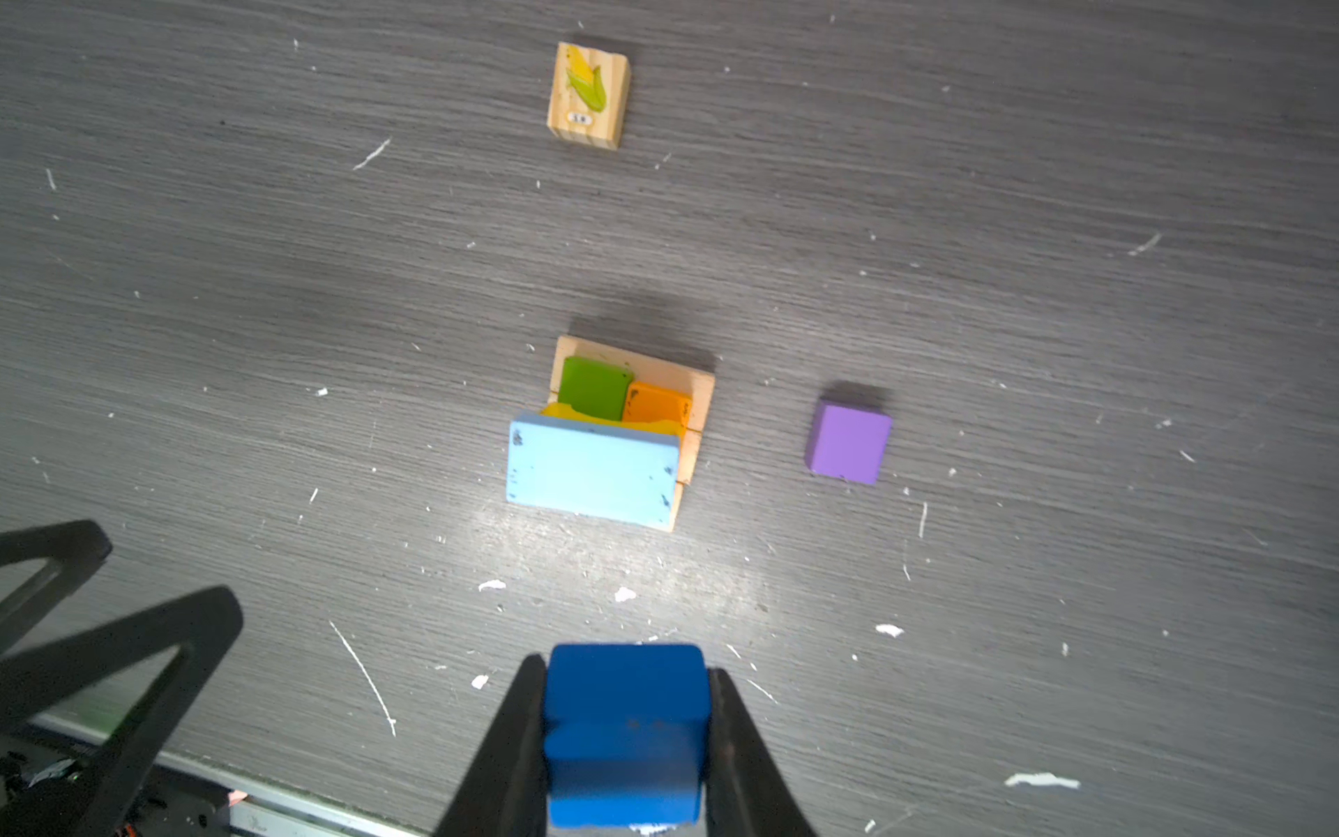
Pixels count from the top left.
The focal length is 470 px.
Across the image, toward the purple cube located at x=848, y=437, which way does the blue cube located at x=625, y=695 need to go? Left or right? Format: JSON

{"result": "right"}

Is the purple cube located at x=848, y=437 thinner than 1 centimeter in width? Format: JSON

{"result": false}

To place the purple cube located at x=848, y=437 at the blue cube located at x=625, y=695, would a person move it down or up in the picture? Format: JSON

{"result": "down"}

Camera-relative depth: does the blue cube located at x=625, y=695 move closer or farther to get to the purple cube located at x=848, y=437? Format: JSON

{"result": "farther"}

